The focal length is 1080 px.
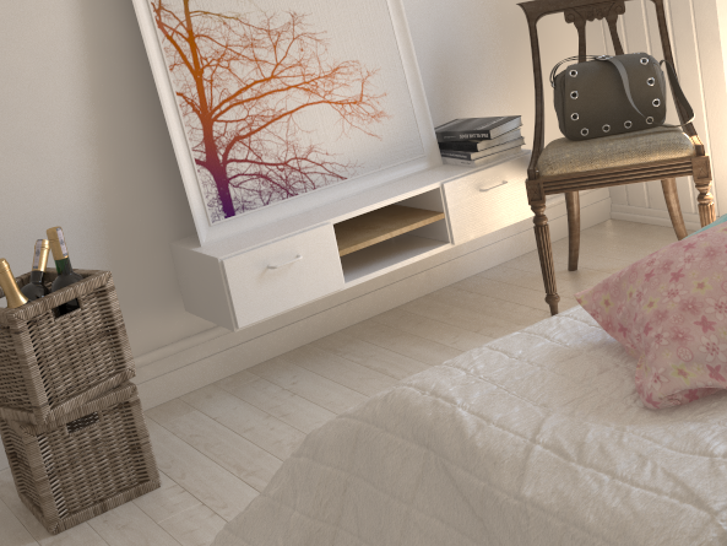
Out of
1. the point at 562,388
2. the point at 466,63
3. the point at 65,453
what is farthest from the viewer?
the point at 466,63

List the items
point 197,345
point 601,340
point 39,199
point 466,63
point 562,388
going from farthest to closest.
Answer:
point 466,63
point 197,345
point 39,199
point 601,340
point 562,388

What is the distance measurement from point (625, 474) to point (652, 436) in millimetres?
86

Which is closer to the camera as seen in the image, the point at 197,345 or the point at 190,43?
the point at 190,43

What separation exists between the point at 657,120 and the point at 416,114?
29.1 inches

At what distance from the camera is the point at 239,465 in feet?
8.84

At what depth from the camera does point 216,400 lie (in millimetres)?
3122

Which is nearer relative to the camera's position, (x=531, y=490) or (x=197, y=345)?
(x=531, y=490)

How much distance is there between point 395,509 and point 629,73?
1.95 m

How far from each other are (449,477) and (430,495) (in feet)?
0.17

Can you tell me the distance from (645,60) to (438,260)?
976 millimetres

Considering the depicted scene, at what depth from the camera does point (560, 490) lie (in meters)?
1.29

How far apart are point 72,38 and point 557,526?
213 cm

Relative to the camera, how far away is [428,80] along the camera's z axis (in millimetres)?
3535

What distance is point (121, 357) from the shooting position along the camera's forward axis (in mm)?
2619

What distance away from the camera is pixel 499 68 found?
369 centimetres

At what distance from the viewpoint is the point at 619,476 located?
1.26m

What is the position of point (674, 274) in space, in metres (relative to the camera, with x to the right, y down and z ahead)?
(0.44, 0.00, 1.51)

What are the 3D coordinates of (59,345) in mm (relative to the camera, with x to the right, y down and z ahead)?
(-686, 161, 2486)

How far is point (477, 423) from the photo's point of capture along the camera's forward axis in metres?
1.48

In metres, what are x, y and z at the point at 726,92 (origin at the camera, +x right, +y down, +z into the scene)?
(1.18, -0.58, 3.44)

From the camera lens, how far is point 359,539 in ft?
5.32
